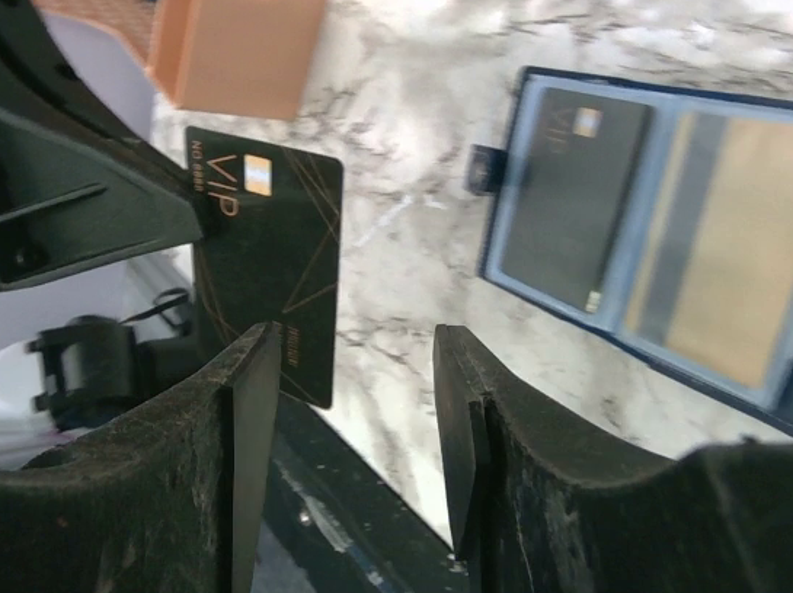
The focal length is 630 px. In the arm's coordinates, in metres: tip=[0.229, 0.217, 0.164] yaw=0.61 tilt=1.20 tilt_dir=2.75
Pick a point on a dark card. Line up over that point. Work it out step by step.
Dark card: at (272, 188)
Spot straight below the gripper: (668, 313)
Gap right in the image ≈ -0.039 m
Gap up in the image ≈ 0.040 m
Image right, in the arm's axes = (cos(yaw), sin(yaw)) = (cos(0.61), sin(0.61)) = (0.820, 0.573)
Image up, in the arm's axes = (-sin(yaw), cos(yaw)) = (-0.573, 0.820)
Move = gap right × image right + gap up × image up = -0.039 × (0.820, 0.573) + 0.040 × (-0.573, 0.820) = (-0.055, 0.010) m
Goal = tip + move = (0.229, 0.217) + (-0.055, 0.010) = (0.174, 0.227) m
Distance to move = √((-0.055)² + 0.010²) = 0.056 m
Lined up to begin with (within 0.02 m)? 0.056 ≥ 0.02, so no
